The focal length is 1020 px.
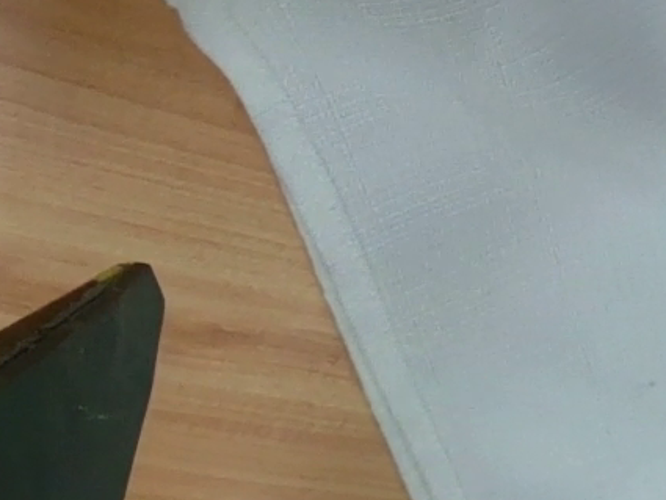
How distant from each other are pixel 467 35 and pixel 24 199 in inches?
3.82

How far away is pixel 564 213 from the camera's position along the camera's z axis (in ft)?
0.782

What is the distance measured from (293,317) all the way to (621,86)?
9.2 cm

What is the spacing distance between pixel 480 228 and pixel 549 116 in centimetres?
3.1

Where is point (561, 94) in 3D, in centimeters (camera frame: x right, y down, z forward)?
(5.1, -3.5, 22.2)

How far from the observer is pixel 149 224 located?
8.75 inches

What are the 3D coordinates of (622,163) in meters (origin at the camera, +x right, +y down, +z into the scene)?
(0.069, -0.020, 0.234)

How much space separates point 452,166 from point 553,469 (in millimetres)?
102

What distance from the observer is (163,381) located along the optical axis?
0.800ft

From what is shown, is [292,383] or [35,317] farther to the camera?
[292,383]

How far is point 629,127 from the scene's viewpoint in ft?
0.753

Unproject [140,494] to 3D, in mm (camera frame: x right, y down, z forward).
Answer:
(-46, 59, 260)

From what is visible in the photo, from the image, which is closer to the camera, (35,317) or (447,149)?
(35,317)

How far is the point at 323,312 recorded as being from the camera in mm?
242

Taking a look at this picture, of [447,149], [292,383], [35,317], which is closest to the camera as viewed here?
[35,317]

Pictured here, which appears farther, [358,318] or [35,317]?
[358,318]

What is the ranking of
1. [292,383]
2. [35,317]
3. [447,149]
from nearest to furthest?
[35,317]
[447,149]
[292,383]

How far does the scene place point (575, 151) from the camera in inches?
9.05

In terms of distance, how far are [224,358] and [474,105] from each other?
8.3 centimetres

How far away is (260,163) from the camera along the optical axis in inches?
8.64

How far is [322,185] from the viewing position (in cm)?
22.3

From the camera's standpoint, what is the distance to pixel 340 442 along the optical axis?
10.39 inches

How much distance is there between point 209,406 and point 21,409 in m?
0.145
